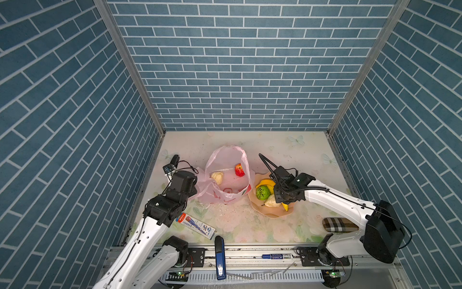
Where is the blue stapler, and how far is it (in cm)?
(220, 260), 71.3 cm
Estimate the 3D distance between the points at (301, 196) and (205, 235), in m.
0.48
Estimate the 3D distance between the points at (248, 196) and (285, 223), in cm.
21.6
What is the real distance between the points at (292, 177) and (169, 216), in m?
0.43
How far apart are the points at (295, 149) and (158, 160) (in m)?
0.87
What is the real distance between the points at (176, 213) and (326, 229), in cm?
67.6
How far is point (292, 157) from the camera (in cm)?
109.6
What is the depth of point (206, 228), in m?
0.82
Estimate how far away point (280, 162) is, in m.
1.07
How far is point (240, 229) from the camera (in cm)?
82.9
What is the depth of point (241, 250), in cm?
78.5
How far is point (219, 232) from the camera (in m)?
0.82
